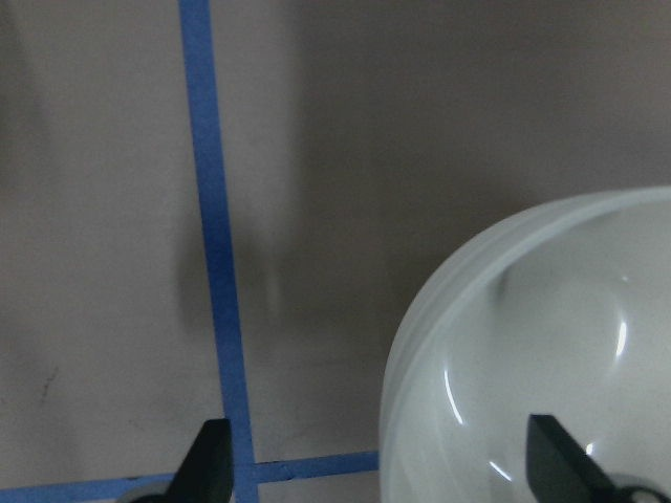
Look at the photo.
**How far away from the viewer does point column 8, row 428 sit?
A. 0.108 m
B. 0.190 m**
B

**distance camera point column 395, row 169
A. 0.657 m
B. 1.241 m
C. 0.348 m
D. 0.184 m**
D

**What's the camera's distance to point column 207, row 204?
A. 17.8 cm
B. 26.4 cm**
A

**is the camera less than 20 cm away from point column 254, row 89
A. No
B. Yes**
B

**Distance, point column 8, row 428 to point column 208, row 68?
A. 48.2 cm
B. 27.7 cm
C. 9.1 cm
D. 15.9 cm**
D

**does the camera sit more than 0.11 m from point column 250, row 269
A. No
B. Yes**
B

